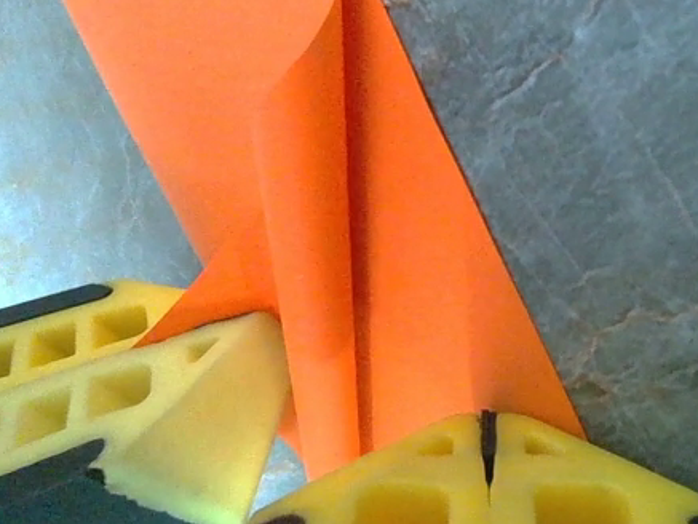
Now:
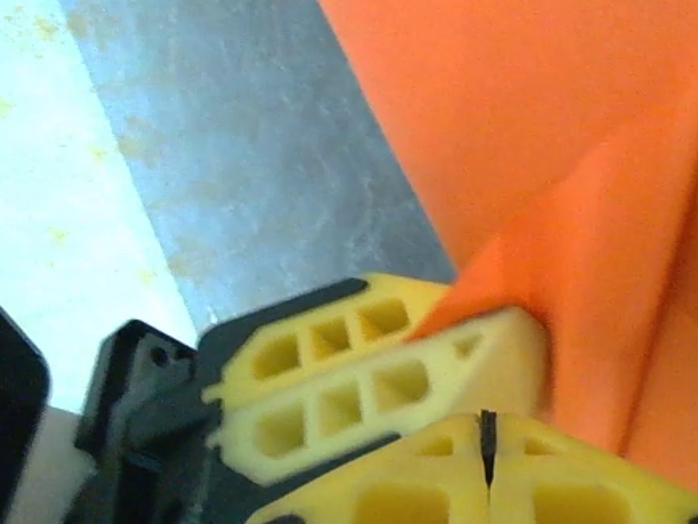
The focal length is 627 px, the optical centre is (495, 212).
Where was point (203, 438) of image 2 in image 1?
out of view
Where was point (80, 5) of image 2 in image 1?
out of view
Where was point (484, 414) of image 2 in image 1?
on the gripper
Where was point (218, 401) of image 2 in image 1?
out of view
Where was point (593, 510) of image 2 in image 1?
on the gripper
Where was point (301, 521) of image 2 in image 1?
on the gripper
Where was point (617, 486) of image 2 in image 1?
on the gripper
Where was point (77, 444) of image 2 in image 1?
out of view
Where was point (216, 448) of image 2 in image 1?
out of view
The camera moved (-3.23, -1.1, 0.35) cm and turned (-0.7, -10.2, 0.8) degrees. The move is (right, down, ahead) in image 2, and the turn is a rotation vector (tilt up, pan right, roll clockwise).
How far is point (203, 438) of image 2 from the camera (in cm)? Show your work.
In image 1: out of view, so can't triangulate
Depth ≈ 11.9 cm
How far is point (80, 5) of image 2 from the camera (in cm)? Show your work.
In image 1: out of view, so can't triangulate
Depth ≈ 50.7 cm
